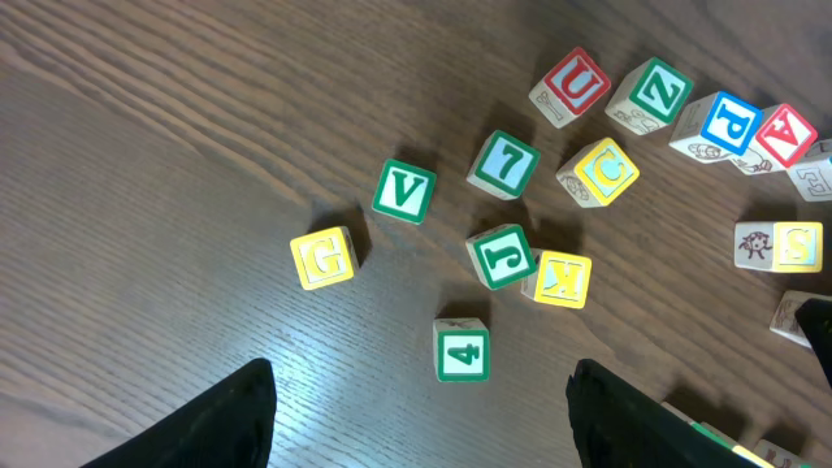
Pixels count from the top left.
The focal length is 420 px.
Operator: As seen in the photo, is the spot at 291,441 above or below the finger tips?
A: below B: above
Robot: A: below
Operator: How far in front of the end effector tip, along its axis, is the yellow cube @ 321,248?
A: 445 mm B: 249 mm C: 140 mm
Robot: C: 140 mm
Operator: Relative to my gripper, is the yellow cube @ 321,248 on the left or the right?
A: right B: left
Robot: B: left
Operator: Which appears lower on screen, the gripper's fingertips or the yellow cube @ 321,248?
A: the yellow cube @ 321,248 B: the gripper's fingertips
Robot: B: the gripper's fingertips
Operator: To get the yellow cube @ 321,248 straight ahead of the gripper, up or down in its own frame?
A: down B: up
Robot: A: down
